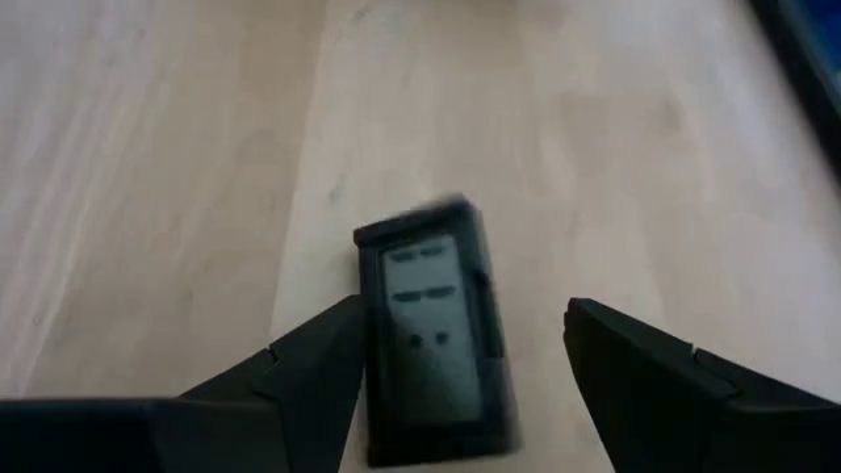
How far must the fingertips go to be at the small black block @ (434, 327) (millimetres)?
About 9 mm
